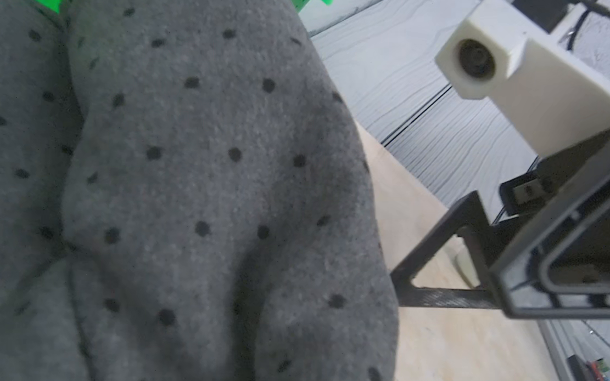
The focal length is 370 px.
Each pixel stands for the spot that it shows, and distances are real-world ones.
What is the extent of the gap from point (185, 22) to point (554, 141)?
0.17 m

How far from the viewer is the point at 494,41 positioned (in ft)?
0.54

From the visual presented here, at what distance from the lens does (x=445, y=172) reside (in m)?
0.61

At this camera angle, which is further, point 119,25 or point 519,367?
point 519,367

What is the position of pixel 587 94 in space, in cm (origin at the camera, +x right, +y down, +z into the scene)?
(11.8, -3.7, 16.2)

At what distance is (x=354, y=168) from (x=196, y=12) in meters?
0.06

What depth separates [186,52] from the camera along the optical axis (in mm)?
93

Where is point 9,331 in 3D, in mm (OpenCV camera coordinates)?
(-57, 26, 67)

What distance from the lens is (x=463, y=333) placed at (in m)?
0.28

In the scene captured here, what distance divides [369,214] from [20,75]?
10.9cm

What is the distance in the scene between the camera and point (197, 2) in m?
0.10

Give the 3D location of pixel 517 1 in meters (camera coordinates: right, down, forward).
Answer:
(0.093, -0.076, 0.173)

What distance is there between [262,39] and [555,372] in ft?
1.40

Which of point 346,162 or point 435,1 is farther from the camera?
point 435,1

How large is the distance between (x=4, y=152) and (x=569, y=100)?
0.678 ft

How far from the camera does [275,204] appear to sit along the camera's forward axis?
87 millimetres

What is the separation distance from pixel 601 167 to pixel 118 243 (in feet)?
0.46

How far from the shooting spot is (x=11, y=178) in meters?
0.09

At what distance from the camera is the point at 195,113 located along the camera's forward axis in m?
0.09

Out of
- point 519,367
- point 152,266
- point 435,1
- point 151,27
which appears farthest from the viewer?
point 435,1

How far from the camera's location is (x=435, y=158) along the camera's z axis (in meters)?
0.60

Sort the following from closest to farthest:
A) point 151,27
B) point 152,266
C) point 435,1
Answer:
point 152,266, point 151,27, point 435,1
